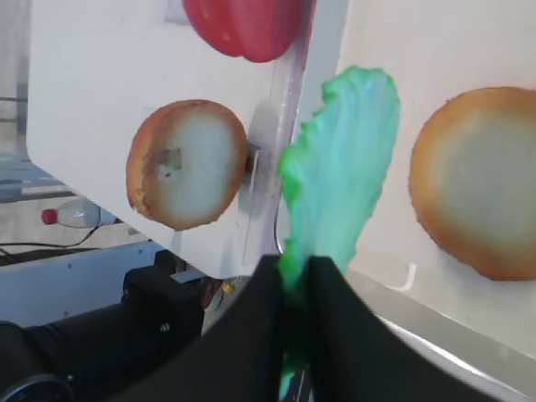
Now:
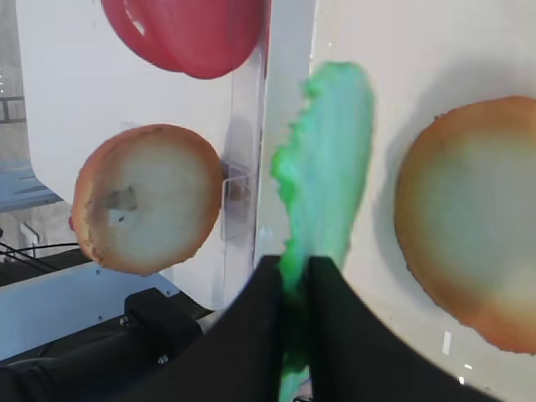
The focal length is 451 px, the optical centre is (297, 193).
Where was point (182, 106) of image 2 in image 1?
[210, 92]
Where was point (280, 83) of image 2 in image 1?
[315, 71]
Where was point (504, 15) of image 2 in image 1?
[504, 27]
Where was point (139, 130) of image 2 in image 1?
[188, 101]
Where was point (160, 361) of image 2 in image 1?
[162, 328]
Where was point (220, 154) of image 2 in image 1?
[247, 133]
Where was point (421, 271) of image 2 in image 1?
[428, 222]
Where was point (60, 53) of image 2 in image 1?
[80, 40]
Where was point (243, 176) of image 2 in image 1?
[267, 152]
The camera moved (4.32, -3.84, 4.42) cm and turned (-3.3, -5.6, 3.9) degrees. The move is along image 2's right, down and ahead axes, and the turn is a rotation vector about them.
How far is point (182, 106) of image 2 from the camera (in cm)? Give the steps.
In image 1: (210, 92)
Lens distortion: small
Corrected for the turn = (210, 92) rotated by (3.3, 5.6, -3.9) degrees = (247, 71)
Shift in x = 247 − 182 = 65 px
Pixels from centre = 247 − 297 = -50 px
Depth = (focal length × move right − pixels from centre × move ahead) ÷ shift = (451 × 4.32 − (-50) × 4.42) ÷ 65 = (1948.32 − (-221)) ÷ 65 = 2169.32 ÷ 65 = 33.4 cm
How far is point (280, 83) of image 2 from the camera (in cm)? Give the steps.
In image 1: (315, 71)
Lens distortion: small
Corrected for the turn = (315, 71) rotated by (3.3, 5.6, -3.9) degrees = (351, 39)
Shift in x = 351 − 280 = 71 px
Pixels from centre = 351 − 297 = 54 px
Depth = (focal length × move right − pixels from centre × move ahead) ÷ shift = (451 × 4.32 − 54 × 4.42) ÷ 71 = (1948.32 − 238.68) ÷ 71 = 1709.64 ÷ 71 = 24.1 cm
